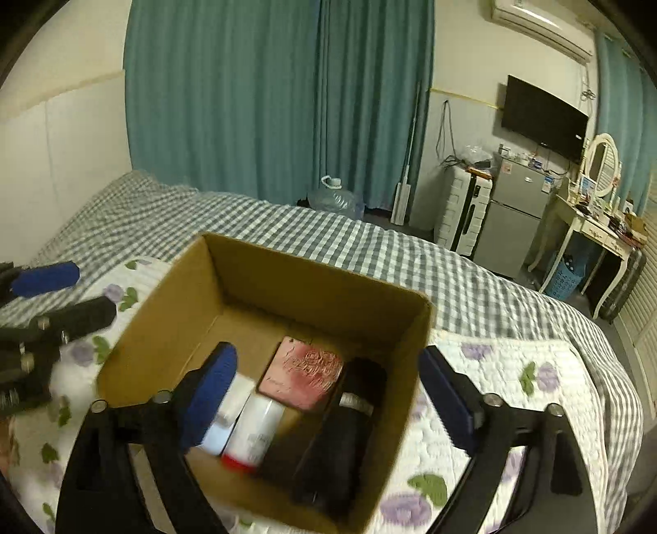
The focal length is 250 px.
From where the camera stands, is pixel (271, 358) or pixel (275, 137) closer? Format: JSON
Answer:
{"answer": "pixel (271, 358)"}
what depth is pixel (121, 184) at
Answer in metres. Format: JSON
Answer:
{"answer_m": 0.622}
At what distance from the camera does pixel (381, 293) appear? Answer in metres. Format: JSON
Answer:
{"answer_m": 0.205}
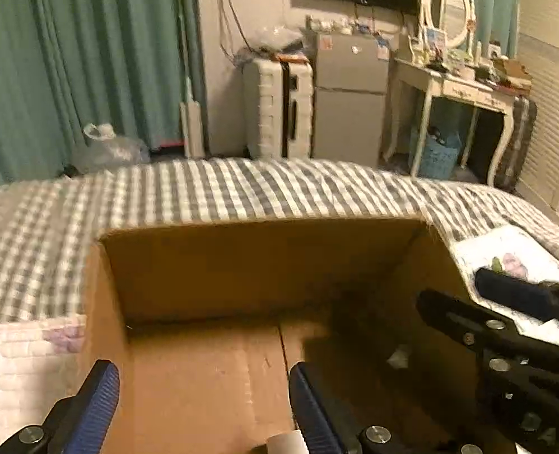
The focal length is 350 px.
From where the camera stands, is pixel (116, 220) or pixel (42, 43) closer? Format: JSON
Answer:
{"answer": "pixel (116, 220)"}
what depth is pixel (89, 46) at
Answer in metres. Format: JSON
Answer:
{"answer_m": 1.619}
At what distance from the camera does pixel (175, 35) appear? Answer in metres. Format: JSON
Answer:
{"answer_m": 1.743}
